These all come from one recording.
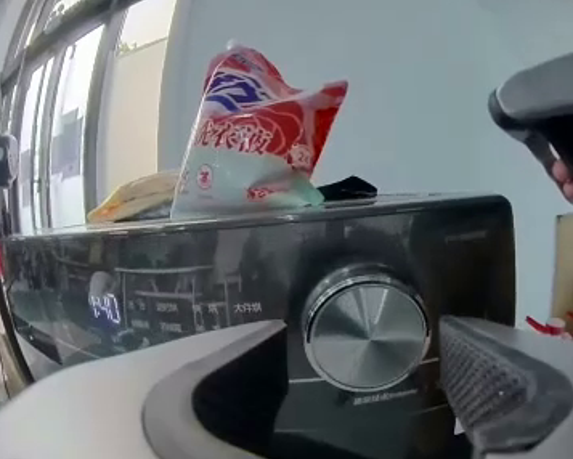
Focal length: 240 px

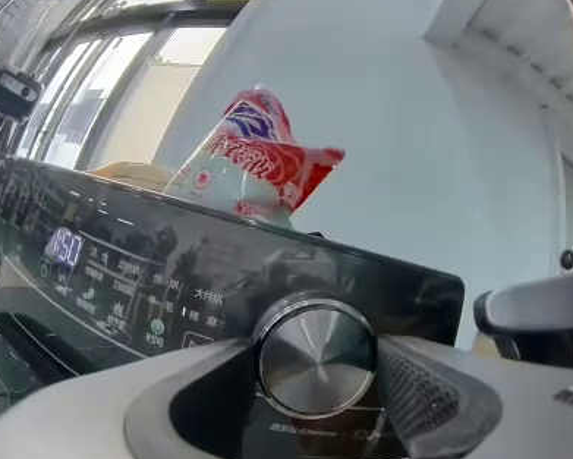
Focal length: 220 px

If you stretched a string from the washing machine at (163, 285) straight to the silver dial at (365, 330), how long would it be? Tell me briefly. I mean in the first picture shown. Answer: Roughly 0.120 metres in a straight line.
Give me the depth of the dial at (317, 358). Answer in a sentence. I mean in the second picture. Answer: The depth is 0.107 metres.
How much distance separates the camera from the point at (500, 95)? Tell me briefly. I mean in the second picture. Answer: 0.974 metres.
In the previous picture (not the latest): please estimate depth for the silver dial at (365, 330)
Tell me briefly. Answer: Approximately 0.108 metres.
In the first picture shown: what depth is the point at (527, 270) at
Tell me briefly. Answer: Estimated at 0.718 metres.
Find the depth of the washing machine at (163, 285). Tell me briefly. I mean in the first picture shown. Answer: Approximately 0.150 metres.
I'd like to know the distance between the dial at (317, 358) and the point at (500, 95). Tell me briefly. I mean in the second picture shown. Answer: Close to 1.956 metres.
